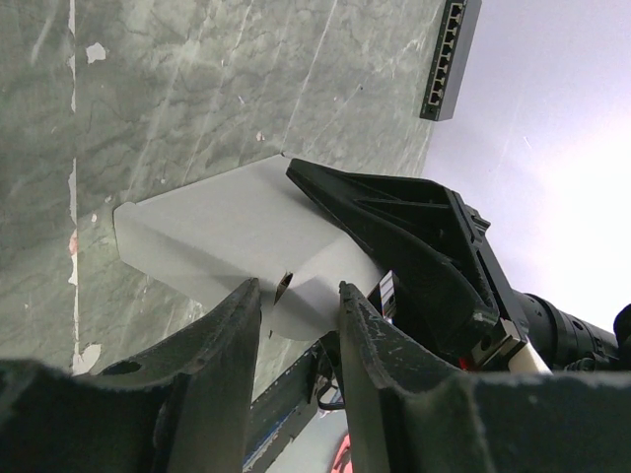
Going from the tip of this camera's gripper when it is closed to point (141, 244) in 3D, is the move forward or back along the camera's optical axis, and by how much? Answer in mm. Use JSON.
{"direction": "forward", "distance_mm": 23}

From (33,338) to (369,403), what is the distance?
0.150 meters

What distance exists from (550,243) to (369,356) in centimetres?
69.8

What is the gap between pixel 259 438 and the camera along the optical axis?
1.283 feet

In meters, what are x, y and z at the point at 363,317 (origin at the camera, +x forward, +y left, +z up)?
(0.105, -0.012, -0.020)

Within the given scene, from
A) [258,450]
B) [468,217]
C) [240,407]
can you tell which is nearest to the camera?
[240,407]

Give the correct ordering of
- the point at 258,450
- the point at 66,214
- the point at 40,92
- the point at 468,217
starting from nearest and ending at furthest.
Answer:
1. the point at 40,92
2. the point at 66,214
3. the point at 468,217
4. the point at 258,450

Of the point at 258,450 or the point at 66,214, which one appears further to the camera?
the point at 258,450

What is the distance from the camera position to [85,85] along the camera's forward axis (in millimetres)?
147

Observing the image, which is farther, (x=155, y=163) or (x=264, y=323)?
(x=155, y=163)

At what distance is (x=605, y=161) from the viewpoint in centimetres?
61.6

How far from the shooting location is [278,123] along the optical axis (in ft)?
0.866

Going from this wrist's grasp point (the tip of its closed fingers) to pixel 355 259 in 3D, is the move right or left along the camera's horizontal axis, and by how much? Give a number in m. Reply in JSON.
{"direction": "right", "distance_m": 0.022}

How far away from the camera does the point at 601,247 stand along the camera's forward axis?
642mm

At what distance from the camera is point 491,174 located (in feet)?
2.279

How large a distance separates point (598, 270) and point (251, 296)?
2.292 feet

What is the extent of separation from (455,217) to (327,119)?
162 millimetres

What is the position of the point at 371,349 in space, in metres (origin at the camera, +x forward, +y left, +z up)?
(0.086, -0.011, -0.023)

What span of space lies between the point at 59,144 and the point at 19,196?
0.072 feet

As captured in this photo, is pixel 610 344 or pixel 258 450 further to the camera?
pixel 258 450

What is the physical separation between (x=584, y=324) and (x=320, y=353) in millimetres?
309

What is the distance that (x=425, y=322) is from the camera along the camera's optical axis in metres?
0.170

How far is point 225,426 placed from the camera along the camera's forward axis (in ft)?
0.284

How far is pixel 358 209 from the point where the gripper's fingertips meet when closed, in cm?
5.9

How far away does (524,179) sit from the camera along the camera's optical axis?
2.209 ft

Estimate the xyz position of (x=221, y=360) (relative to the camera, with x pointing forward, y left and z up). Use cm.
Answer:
(8.3, 1.8, -2.4)

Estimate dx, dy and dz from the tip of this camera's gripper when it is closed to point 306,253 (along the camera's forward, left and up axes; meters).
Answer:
(0.017, -0.001, 0.012)
